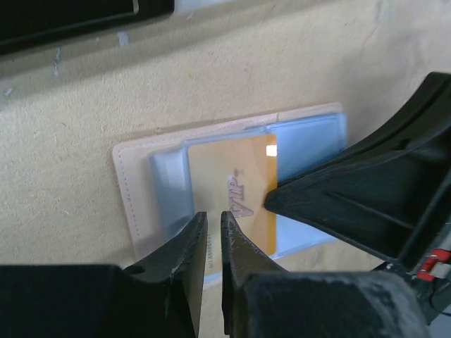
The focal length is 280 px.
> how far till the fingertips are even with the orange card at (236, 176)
0.025 meters
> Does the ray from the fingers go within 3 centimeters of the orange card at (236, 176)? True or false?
true
